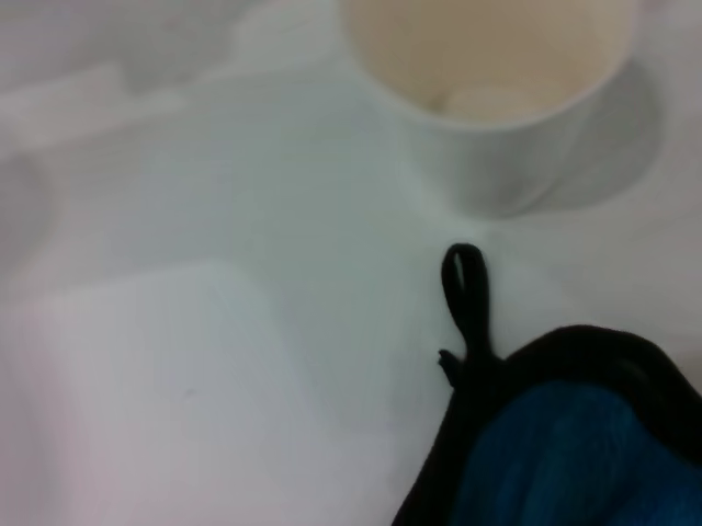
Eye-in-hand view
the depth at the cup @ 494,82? 240mm
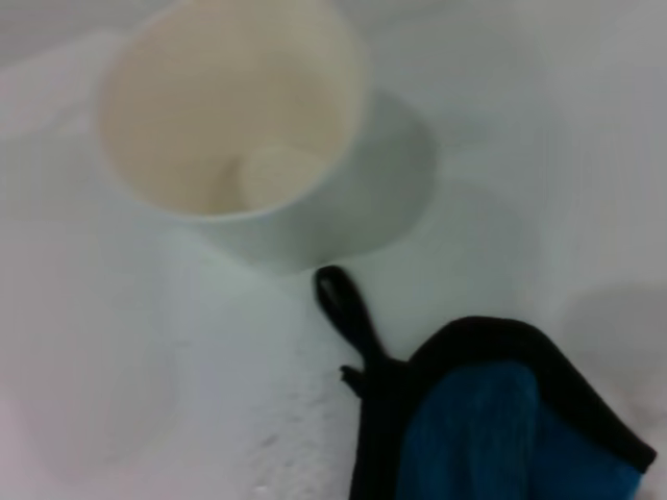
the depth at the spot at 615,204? 237mm
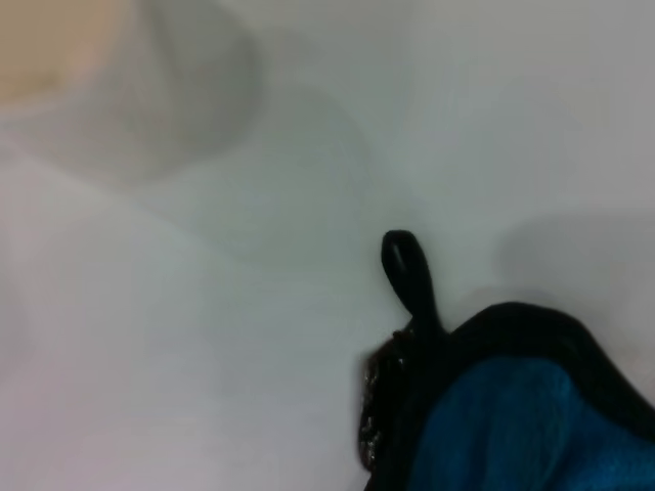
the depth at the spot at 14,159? 242mm
